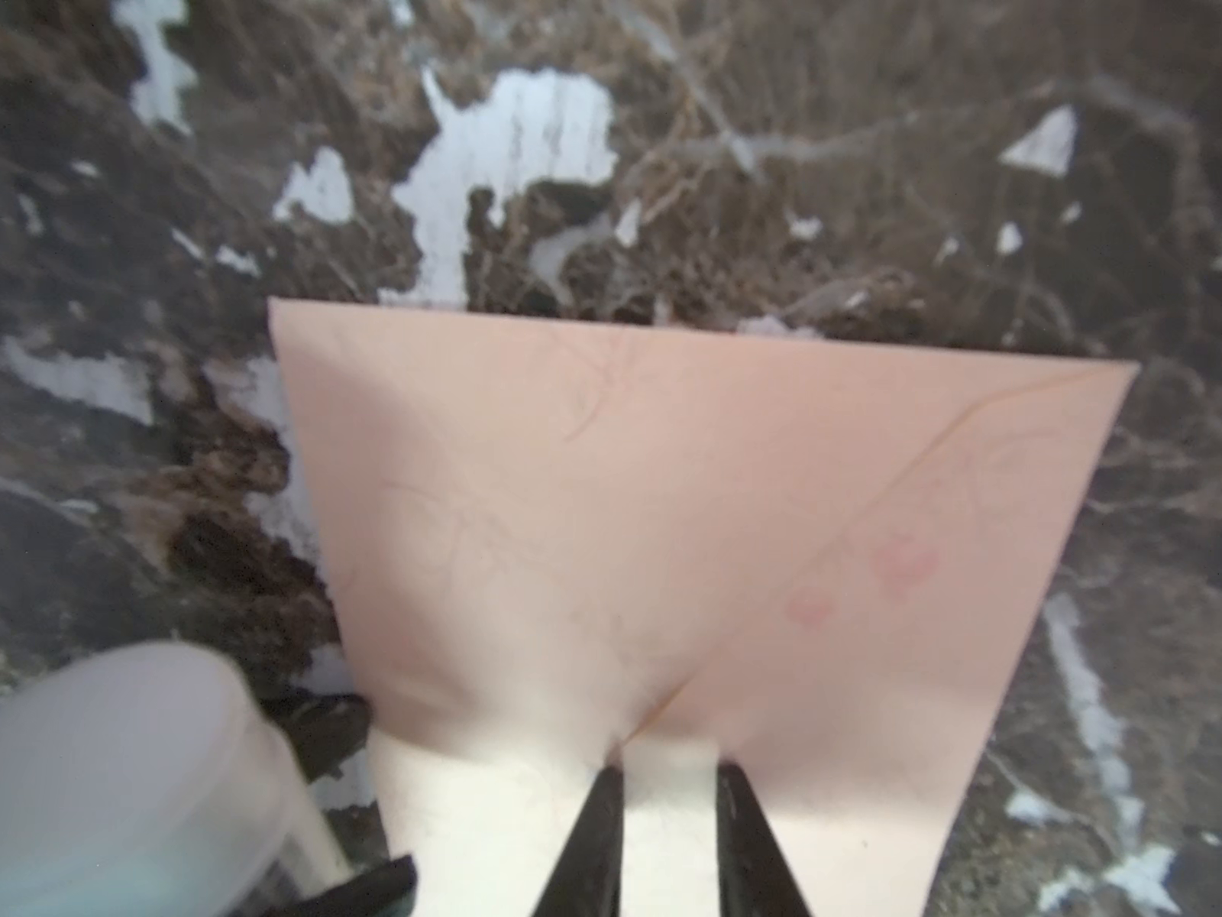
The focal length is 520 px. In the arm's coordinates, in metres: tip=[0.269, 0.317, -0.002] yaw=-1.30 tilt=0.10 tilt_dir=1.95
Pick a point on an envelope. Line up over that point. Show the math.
Envelope: at (678, 549)
Where the gripper would land: (660, 753)
Error right in the image ~ 0.002 m
Error up in the image ~ 0.042 m
Image right, in the arm's axes = (cos(yaw), sin(yaw)) = (cos(-1.30), sin(-1.30)) = (0.267, -0.964)
Image up, in the arm's axes = (-sin(yaw), cos(yaw)) = (0.964, 0.267)
Move = error right * image right + error up * image up = 0.002 * (0.267, -0.964) + 0.042 * (0.964, 0.267) = (0.041, 0.009) m
Goal = tip + move = (0.269, 0.317) + (0.041, 0.009) = (0.310, 0.326) m
Length of the move = sqrt(0.041**2 + 0.009**2) = 0.042 m
Lined up before the move (within 0.02 m)? 0.042 >= 0.02, so no
